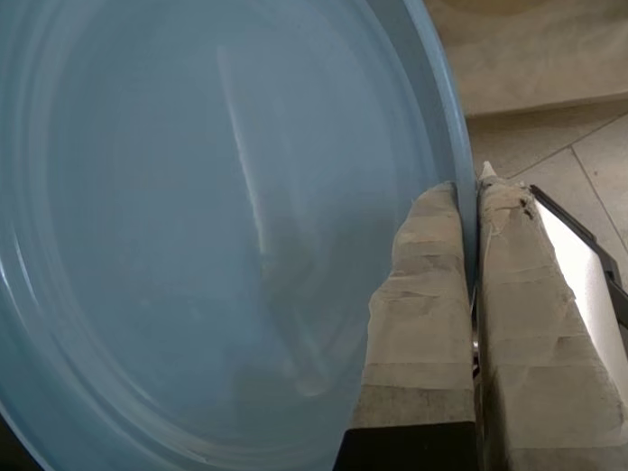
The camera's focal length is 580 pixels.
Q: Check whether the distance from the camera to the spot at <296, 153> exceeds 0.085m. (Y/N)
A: Y
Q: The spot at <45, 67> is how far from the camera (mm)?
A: 203mm
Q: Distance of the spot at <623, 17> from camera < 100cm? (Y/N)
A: Y
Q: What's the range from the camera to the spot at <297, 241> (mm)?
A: 180mm
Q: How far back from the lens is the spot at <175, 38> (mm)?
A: 181mm
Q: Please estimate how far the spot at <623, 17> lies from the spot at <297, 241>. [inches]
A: 21.3in
